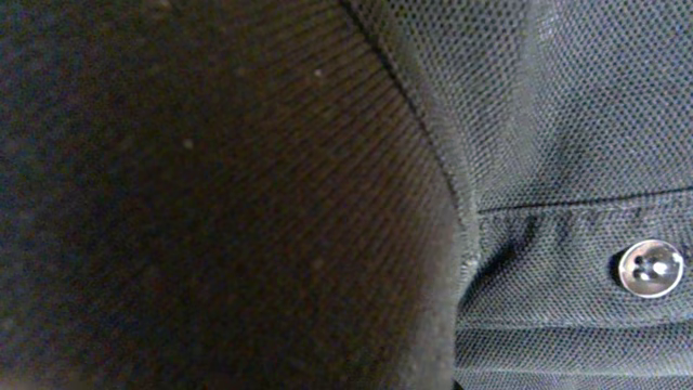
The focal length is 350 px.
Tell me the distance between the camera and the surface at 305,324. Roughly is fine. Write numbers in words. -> Five centimetres.
